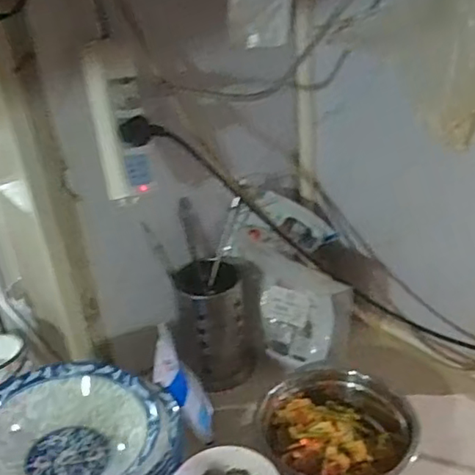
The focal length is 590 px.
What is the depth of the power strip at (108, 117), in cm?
66.2
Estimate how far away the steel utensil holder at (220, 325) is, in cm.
88.5
